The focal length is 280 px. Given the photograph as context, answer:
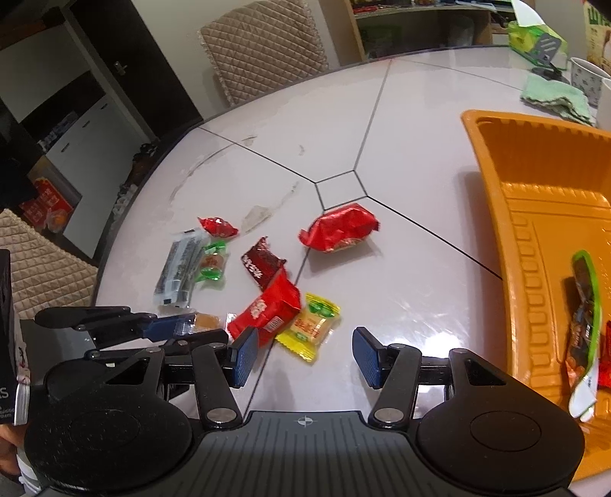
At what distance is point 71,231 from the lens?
153.9 cm

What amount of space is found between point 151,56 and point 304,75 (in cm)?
219.3

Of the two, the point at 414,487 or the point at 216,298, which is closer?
the point at 414,487

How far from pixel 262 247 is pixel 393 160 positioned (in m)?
0.17

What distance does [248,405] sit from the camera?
197mm

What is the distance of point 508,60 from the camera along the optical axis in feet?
1.21

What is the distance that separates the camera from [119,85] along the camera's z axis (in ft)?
6.83

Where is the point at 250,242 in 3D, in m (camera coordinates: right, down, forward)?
(-0.055, -0.022, 0.286)

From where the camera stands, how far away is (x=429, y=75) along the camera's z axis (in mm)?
385

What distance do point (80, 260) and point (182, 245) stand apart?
74.1cm

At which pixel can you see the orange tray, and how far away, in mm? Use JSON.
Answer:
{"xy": [493, 184], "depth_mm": 151}

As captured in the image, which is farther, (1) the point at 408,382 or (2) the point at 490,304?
(2) the point at 490,304

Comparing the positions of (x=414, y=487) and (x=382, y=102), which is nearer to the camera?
(x=414, y=487)

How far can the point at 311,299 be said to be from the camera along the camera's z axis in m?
0.21

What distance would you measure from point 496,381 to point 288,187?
0.29 meters

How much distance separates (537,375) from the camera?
134 mm

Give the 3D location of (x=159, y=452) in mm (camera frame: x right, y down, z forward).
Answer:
(-28, 36, 41)

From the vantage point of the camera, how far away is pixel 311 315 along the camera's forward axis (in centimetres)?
20.6
